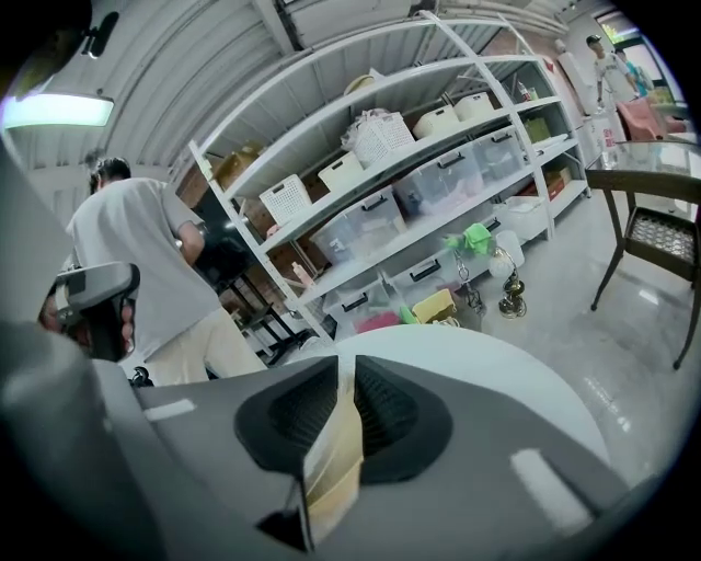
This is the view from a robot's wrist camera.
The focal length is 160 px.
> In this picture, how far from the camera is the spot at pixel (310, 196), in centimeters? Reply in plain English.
In this image, the depth of the spot at pixel (310, 196) is roughly 142.7 cm.
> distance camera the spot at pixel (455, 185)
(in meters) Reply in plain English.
From the lens, the spot at pixel (455, 185) is about 0.760 m away.
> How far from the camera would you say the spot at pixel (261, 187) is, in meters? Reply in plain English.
The depth of the spot at pixel (261, 187) is 1.056 m.
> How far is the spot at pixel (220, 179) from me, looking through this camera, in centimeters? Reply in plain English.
The spot at pixel (220, 179) lies at roughly 80.5 cm from the camera.
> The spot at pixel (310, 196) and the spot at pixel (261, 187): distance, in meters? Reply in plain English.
The spot at pixel (261, 187) lies at a distance from the spot at pixel (310, 196) of about 0.480 m.
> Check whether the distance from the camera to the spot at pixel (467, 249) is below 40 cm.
No
